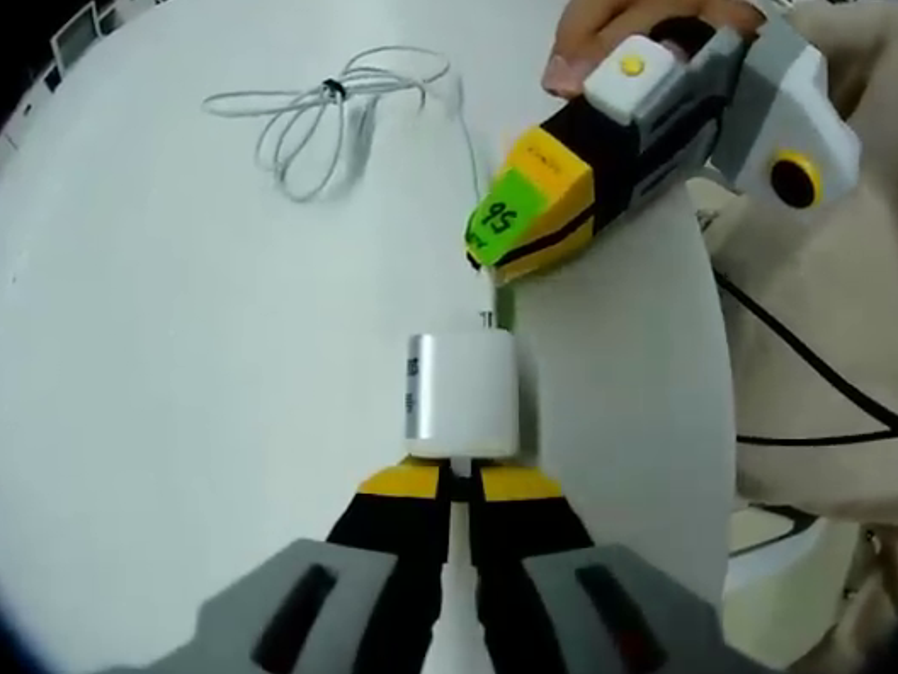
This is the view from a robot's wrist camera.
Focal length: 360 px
A ruler laid along the green tag would read about 31 millimeters.
The distance between the camera and the white charger block @ [461, 373] comes out to 104 millimeters.
A grasp on the green tag requires a jaw opening of about 17 millimeters.
Taking depth into account, the white charger block @ [461, 373] and the green tag @ [514, 203] are 56 millimeters apart.
The breadth of the white charger block @ [461, 373] is about 34 millimeters.
